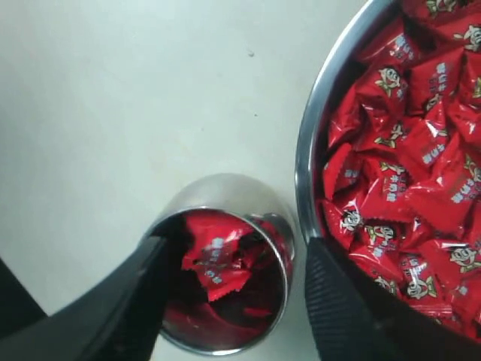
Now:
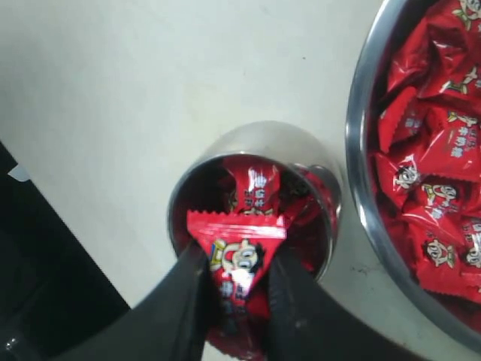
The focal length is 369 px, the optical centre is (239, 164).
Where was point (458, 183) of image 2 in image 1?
[394, 224]
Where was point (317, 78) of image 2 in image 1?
[268, 133]
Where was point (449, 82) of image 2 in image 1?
[379, 138]
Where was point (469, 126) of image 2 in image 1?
[398, 174]
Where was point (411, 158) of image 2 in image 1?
[353, 203]
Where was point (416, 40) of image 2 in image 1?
[349, 104]
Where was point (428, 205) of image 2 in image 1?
[370, 245]
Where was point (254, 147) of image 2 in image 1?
[213, 201]
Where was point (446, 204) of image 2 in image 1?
[385, 243]
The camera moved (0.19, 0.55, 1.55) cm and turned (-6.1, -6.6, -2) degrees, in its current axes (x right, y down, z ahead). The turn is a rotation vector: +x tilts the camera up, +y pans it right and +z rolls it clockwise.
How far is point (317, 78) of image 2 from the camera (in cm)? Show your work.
Match in image 1: (268, 133)
Lens distortion: small
Corrected for the turn = (268, 133) rotated by (6.1, 6.6, 2) degrees = (314, 94)
Shift in y = 94 - 78 = 16 px
Pixels from centre = 94 - 164 = -70 px
Depth = (focal length × move down - pixels from centre × move ahead) / shift = (369 × 0.55 - (-70) × 1.55) / 16 = (202.95 - (-108.5)) / 16 = 311.45 / 16 = 19.5 cm
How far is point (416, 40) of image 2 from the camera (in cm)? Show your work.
Match in image 1: (349, 104)
Lens distortion: small
Corrected for the turn = (349, 104) rotated by (6.1, 6.6, 2) degrees = (403, 64)
Shift in y = 64 - 40 = 24 px
Pixels from centre = 64 - 164 = -100 px
Depth = (focal length × move down - pixels from centre × move ahead) / shift = (369 × 0.55 - (-100) × 1.55) / 24 = (202.95 - (-155)) / 24 = 357.95 / 24 = 14.9 cm
